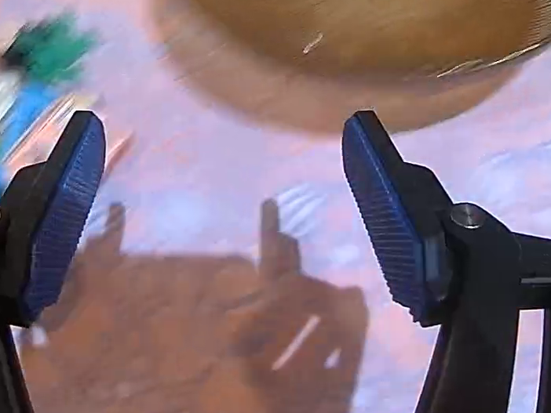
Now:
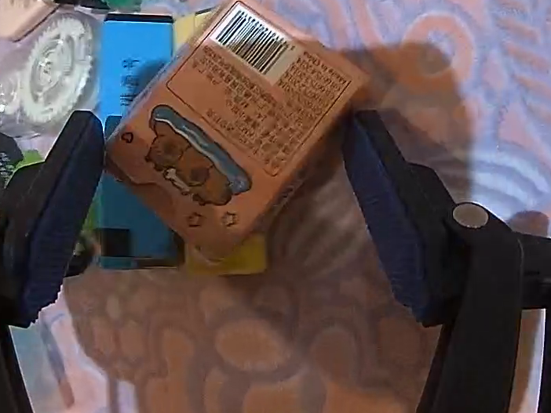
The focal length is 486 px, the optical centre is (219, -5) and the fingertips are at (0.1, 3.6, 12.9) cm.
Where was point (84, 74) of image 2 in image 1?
[4, 112]
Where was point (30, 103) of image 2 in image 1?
out of view
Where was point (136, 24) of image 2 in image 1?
[40, 97]
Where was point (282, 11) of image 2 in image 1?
[116, 113]
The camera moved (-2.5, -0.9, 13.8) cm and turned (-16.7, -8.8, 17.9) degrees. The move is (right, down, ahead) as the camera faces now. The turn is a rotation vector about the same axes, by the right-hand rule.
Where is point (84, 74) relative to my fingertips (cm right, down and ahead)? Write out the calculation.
Match in image 1: (4, 112)
Lens distortion: too large to triangulate
Depth by eye ≈ 15.5 cm
Right of the camera ≈ -4.5 cm
Down from the camera ≈ 2.6 cm
Offset = (right, down, depth) − fingertips = (-4.5, 2.6, 15.5) − (0.1, 3.6, 12.9) = (-4.6, -1.0, 2.6) cm
Between the fingers? no
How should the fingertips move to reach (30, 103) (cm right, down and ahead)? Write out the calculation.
Match in image 1: out of view, so can't triangulate
Depth by eye ≈ 16.6 cm
Right of the camera ≈ -7.0 cm
Down from the camera ≈ 4.0 cm
Offset = (right, down, depth) − fingertips = (-7.0, 4.0, 16.6) − (0.1, 3.6, 12.9) = (-7.1, 0.4, 3.7) cm
Between the fingers? no
